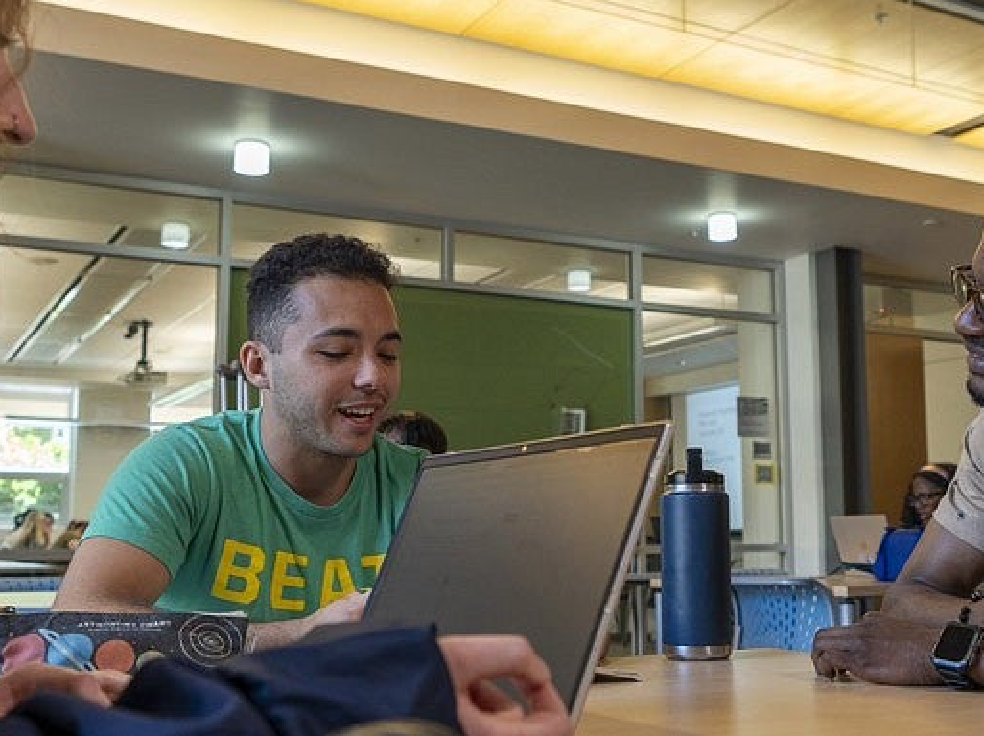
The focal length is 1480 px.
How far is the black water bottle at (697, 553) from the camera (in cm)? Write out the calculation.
Opposite edges: (697, 446), (697, 661)
Actual size ≈ 23.6 cm
Apparent size = 661 - 446 = 215 px
Depth = focal length * actual size / apparent size = 1480 * 23.6 / 215 = 162.5 cm
